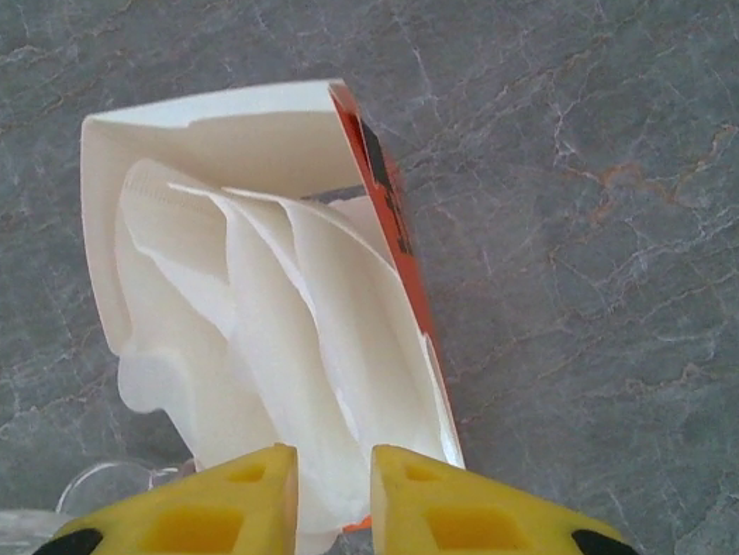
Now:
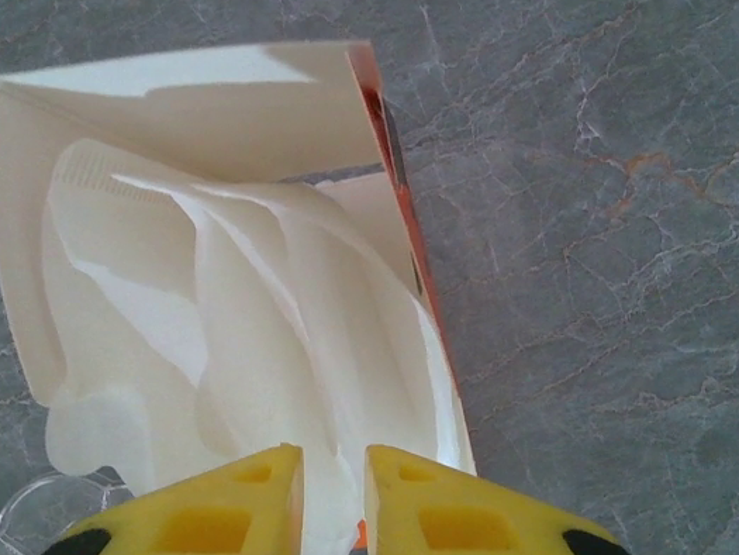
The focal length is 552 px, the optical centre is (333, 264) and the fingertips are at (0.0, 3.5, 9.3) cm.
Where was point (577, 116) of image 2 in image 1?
[555, 136]
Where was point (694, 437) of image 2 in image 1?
[679, 419]
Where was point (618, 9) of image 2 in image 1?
[586, 43]
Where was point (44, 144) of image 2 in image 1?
[117, 163]
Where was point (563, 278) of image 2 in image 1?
[550, 277]
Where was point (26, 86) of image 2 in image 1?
[106, 122]
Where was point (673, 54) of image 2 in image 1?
[636, 79]
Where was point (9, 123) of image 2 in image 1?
[94, 149]
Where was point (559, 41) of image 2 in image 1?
[535, 73]
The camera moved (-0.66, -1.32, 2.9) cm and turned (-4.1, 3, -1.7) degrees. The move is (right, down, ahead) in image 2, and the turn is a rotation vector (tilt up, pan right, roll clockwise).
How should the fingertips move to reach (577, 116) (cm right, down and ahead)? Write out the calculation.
In image 1: (555, 136)
Lens distortion: small
Without the rotation = (555, 136) rotated by (4.1, -3, 1.7) degrees = (530, 103)
Disparity in x = 530 - 577 = -47 px
Pixels from centre = 530 - 333 = 197 px
Depth = (focal length * move right - pixels from centre * move ahead) / disparity = (552 * (-0.66) - 197 * 2.9) / (-47) = (-364.32 - 571.3) / (-47) = -935.62 / (-47) = 19.9 cm
Right of the camera = (x - centre x) * depth / focal length = (577 - 333) * 19.9 / 552 = 8.8 cm
Down from the camera = (y - centre y) * depth / focal length = (116 - 264) * 19.9 / 552 = -5.3 cm
From the fingertips = (right, down, depth) - fingertips = (8.8, -5.3, 19.9) - (0.0, 3.5, 9.3) = (8.8, -8.8, 10.6) cm
Is that point where the fingertips would close? no
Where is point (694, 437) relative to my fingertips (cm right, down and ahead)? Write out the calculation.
In image 1: (679, 419)
Lens distortion: small
Without the rotation = (679, 419) rotated by (4.1, -3, 1.7) degrees = (631, 382)
Disparity in x = 631 - 694 = -63 px
Pixels from centre = 631 - 333 = 298 px
Depth = (focal length * move right - pixels from centre * move ahead) / disparity = (552 * (-0.66) - 298 * 2.9) / (-63) = (-364.32 - 864.2) / (-63) = -1228.52 / (-63) = 19.5 cm
Right of the camera ~ 12.9 cm
Down from the camera ~ 6.2 cm
From the fingertips = (right, down, depth) - fingertips = (12.9, 6.2, 19.5) - (0.0, 3.5, 9.3) = (12.9, 2.7, 10.2) cm
Is that point where the fingertips would close? no
